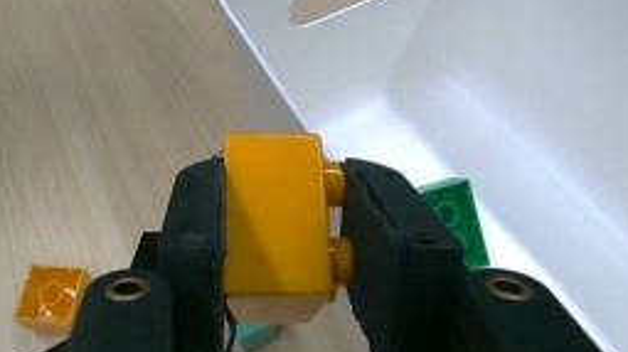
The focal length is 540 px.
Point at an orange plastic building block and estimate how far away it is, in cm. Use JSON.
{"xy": [55, 284], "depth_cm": 29.0}
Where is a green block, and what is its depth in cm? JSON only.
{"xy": [446, 195], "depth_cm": 27.8}
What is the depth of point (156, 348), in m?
0.059
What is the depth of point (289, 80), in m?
0.307
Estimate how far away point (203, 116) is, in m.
0.370
